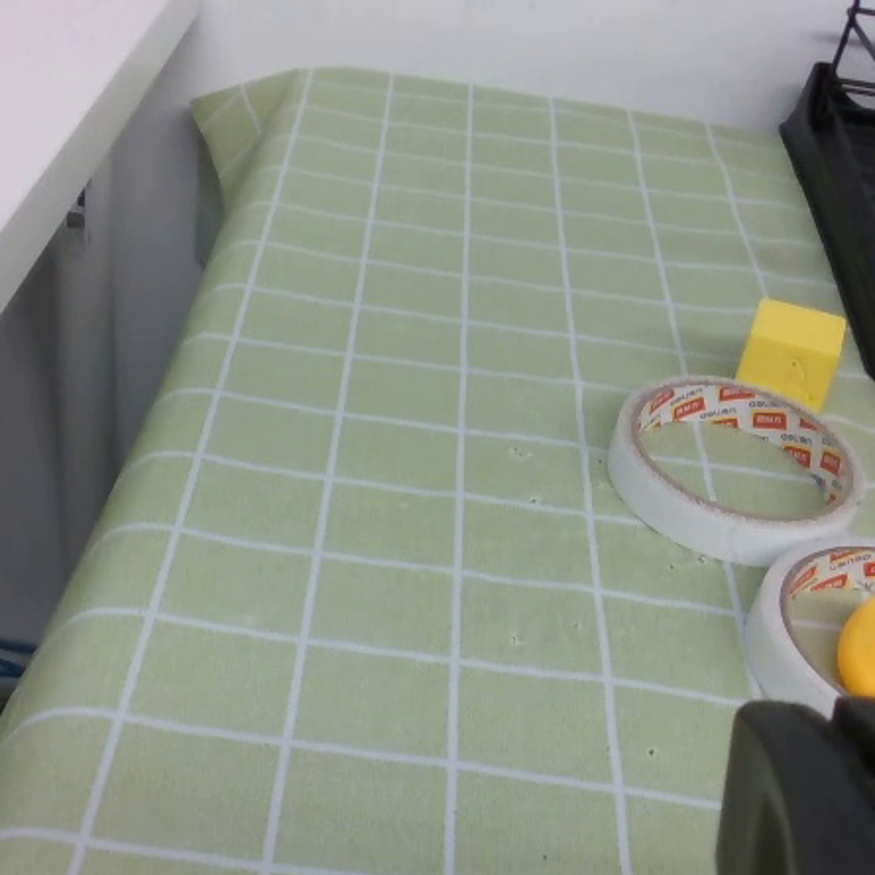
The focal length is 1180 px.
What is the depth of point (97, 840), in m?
0.31
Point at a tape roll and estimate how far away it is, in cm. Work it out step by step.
Position in the image: (712, 529)
Edges: (615, 432), (856, 512)
Span in pixels = sqrt((856 - 615)^2 + (512 - 432)^2) = 254 px
Real span ≈ 8.9 cm
Distance from the camera = focal length * real span / span in pixels = 1180 * 8.9 / 254 = 41.3 cm
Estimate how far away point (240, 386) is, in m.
0.47
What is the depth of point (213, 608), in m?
0.38
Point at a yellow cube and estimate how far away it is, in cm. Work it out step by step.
Position in the image: (791, 352)
Edges: (750, 336), (836, 366)
Span in pixels = sqrt((836 - 750)^2 + (366 - 336)^2) = 91 px
Real span ≈ 3.4 cm
Distance from the camera = focal length * real span / span in pixels = 1180 * 3.4 / 91 = 44.1 cm
